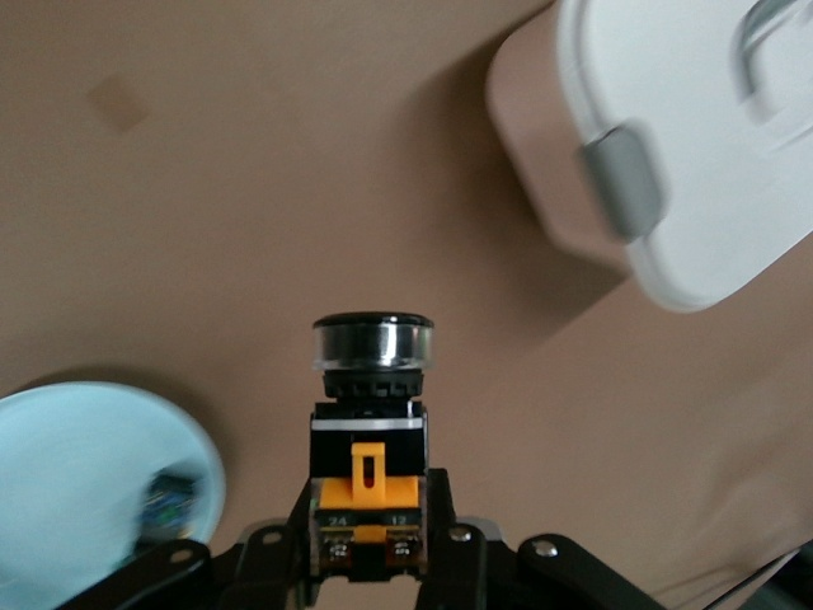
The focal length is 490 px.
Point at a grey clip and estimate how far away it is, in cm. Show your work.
Position in the image: (620, 186)
Opposite edges: (607, 134), (645, 234)
Size in the image = sqrt((645 - 607)^2 + (234 - 134)^2) = 107 px
Actual size: about 6.4 cm
Distance = focal length * actual size / size in the image = 490 * 6.4 / 107 = 29.3 cm
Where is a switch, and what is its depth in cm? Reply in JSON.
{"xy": [371, 367], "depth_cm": 12.1}
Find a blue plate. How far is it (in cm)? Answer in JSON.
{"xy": [78, 469], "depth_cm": 35.6}
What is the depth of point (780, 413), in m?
0.63
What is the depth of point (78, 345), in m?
0.34
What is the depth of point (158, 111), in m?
0.33
